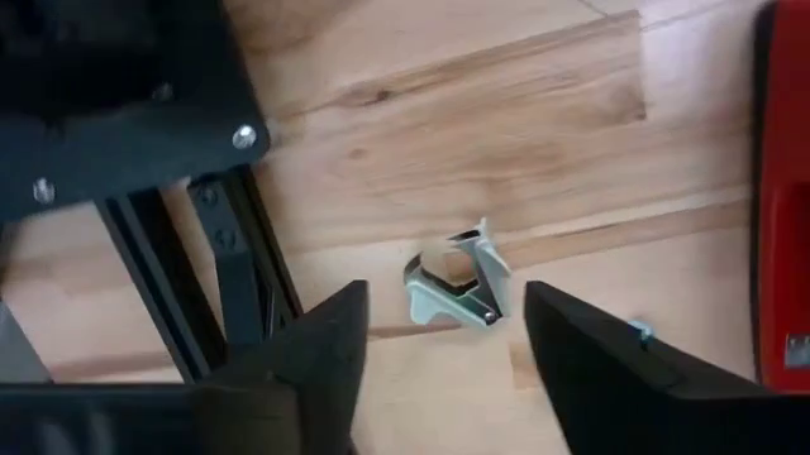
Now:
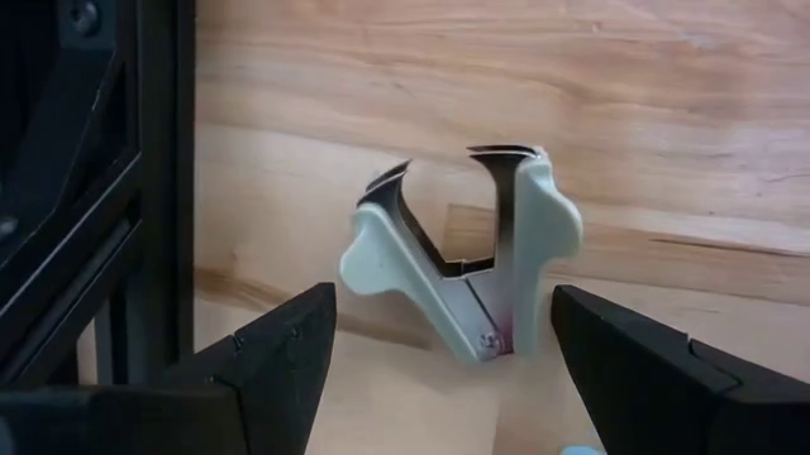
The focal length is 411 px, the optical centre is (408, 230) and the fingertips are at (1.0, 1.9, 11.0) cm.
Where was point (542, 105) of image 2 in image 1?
[475, 192]
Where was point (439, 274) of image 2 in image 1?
[454, 297]
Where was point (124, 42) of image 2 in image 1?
[249, 242]
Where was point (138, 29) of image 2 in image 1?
[251, 231]
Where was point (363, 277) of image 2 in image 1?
[421, 313]
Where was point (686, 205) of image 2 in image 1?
[560, 217]
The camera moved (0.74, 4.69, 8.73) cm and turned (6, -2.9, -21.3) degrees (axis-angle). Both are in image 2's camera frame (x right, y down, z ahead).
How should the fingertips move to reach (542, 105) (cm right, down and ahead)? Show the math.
In image 1: (475, 192)
Lens distortion: small
Without the rotation = (475, 192) rotated by (-6, 2.9, 21.3) degrees = (497, 265)
Shift in y = 265 - 105 = 160 px
Pixels from centre = 265 - 230 = 35 px
Depth = (focal length · move down - pixels from centre · move ahead) / shift = (411 · 4.69 - 35 · 8.73) / 160 = (1927.59 - 305.55) / 160 = 1622.04 / 160 = 10.1 cm
Right of the camera = (x - centre x) · depth / focal length = (542 - 408) · 10.1 / 411 = 3.3 cm
Down from the camera = (y - centre y) · depth / focal length = (105 - 230) · 10.1 / 411 = -3.1 cm
From the fingertips = (right, down, depth) - fingertips = (3.3, -3.1, 10.1) - (1.0, 1.9, 11.0) = (2.3, -5.0, -0.9) cm
Would closing now pinch that exact spot? no
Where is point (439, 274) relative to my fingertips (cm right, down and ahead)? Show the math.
In image 1: (454, 297)
Lens distortion: small
Without the rotation = (454, 297) rotated by (-6, 2.9, 21.3) degrees = (440, 358)
Shift in y = 358 - 274 = 84 px
Pixels from centre = 358 - 230 = 128 px
Depth = (focal length · move down - pixels from centre · move ahead) / shift = (411 · 4.69 - 128 · 8.73) / 84 = (1927.59 - 1117.44) / 84 = 810.15 / 84 = 9.6 cm
Right of the camera = (x - centre x) · depth / focal length = (439 - 408) · 9.6 / 411 = 0.7 cm
Down from the camera = (y - centre y) · depth / focal length = (274 - 230) · 9.6 / 411 = 1.0 cm
From the fingertips = (right, down, depth) - fingertips = (0.7, 1.0, 9.6) - (1.0, 1.9, 11.0) = (-0.3, -0.9, -1.4) cm
Would closing now pinch that exact spot? maybe
